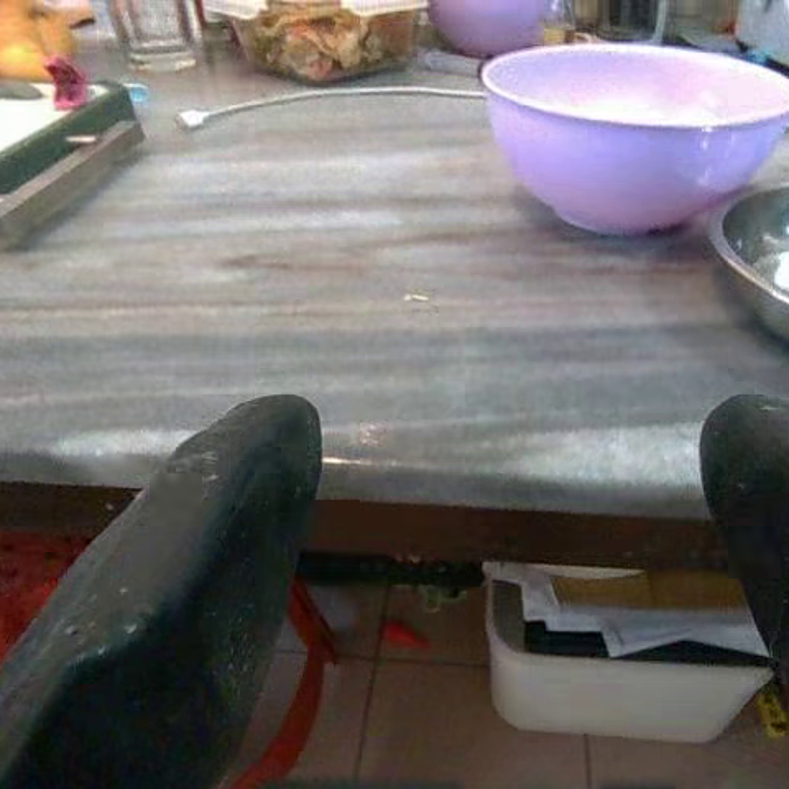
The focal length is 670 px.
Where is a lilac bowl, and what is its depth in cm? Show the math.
Pixel: (627, 135)
Opposite edges: (497, 139), (778, 139)
Size in the image = 778 - 497 = 281 px
True size ≈ 11.4 cm
Distance from the camera = focal length · true size / size in the image = 670 · 11.4 / 281 = 27.2 cm
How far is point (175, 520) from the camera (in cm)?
6.4
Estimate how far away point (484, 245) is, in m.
0.301
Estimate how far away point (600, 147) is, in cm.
25.8
